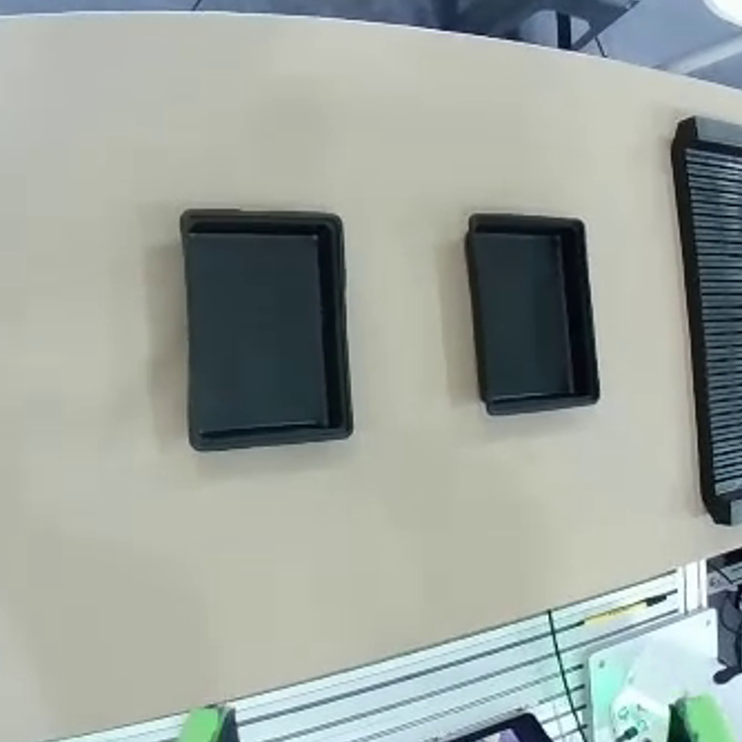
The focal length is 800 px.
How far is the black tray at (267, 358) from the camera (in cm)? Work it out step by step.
Real span ~ 19.2 cm
Edge pixels: (262, 213), (271, 446)
Span in pixels = sqrt((271 - 262)**2 + (446 - 213)**2) = 233 px
Depth = focal length * real span / span in pixels = 800 * 19.2 / 233 = 65.9 cm
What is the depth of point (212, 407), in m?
0.633
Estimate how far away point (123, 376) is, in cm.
59.4
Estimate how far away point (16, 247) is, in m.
0.540
